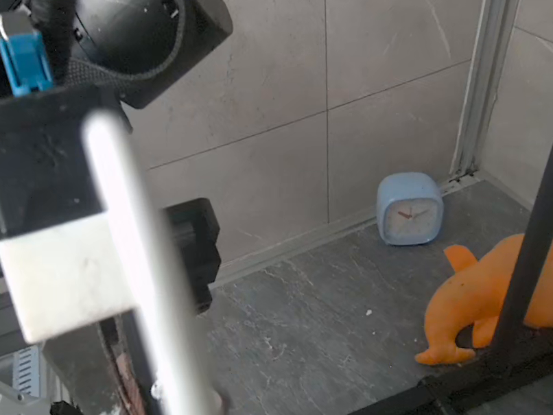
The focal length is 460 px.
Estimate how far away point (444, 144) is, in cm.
83.4
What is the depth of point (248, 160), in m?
0.72
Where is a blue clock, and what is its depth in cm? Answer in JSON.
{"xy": [409, 204], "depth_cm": 67.9}
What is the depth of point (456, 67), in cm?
74.8
